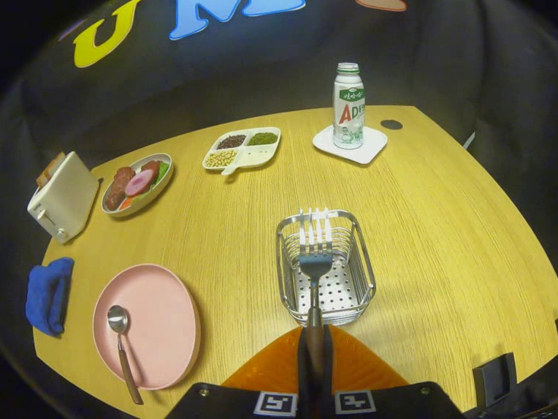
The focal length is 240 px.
which is deeper the pink plate near (166, 328) or the fork near (316, 262) The pink plate, by depth.
Please report the distance between the lens and the point at (144, 300). [centimeters] The point at (144, 300) sits about 28.2cm away.
I'd like the distance from the camera to the point at (164, 329). [centimeters] 24.8cm.
how far the fork near (316, 262) from the point at (164, 329)
[centimeters] roughly 23.9cm
Give me the depth of the point at (499, 124). [centimeters] Depth: 39.2cm.
Report the depth value at the point at (367, 187). [centimeters] Maybe 36.8cm.
